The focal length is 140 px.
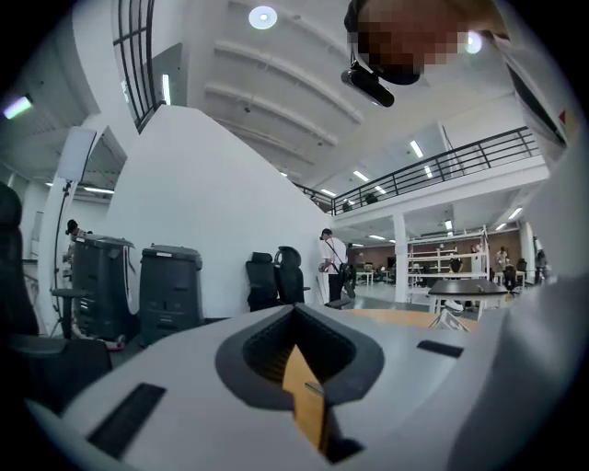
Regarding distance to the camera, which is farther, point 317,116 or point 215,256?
point 317,116

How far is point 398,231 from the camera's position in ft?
10.88

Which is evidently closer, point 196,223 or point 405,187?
point 196,223

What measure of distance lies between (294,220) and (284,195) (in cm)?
52.8

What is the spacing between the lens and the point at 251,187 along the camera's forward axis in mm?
2274

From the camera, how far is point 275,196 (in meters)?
2.54

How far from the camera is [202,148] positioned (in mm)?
1820

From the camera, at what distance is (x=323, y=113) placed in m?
4.30

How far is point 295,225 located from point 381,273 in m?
7.10

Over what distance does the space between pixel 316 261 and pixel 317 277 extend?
33.8 cm

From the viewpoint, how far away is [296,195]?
2856mm

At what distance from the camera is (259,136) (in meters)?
5.06

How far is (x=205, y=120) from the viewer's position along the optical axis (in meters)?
1.87

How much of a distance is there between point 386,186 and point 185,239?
6.15 m

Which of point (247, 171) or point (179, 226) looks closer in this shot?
point (179, 226)

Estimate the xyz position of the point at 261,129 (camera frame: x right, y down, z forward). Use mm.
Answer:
(-1377, -4489, 4882)

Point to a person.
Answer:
(331,263)

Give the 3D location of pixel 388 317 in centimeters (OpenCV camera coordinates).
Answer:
(51.3, 44.8, 60.4)
